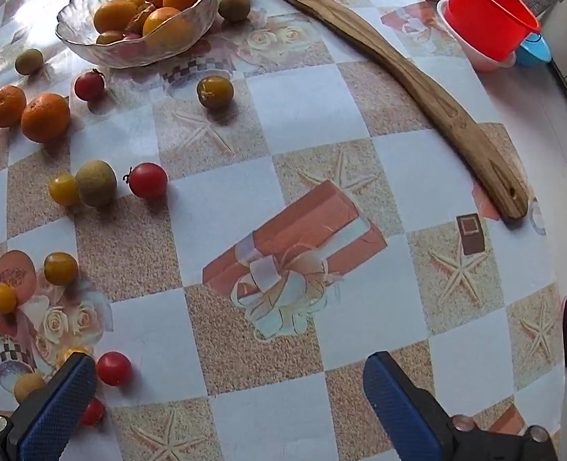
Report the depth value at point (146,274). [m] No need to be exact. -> 0.17 m
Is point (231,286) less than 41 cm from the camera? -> Yes
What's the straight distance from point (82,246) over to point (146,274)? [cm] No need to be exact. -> 5 cm
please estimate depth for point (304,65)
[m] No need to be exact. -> 0.21 m
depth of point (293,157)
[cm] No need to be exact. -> 19 cm
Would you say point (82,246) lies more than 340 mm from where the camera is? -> No
